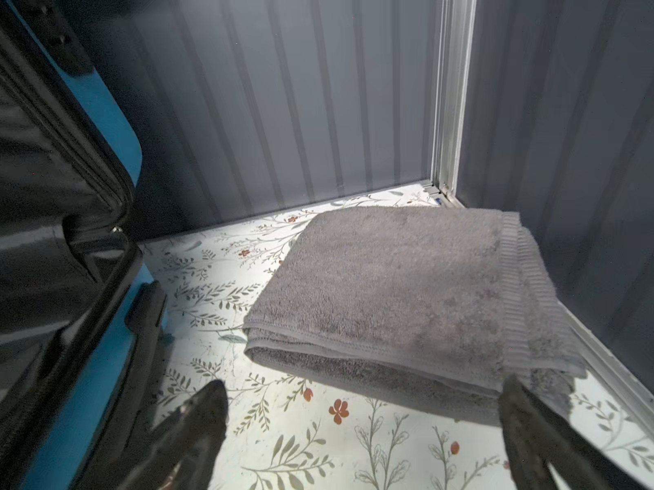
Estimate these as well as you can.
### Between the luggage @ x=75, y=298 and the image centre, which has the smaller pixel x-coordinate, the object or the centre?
The object.

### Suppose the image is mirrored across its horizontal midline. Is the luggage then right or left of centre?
Left.

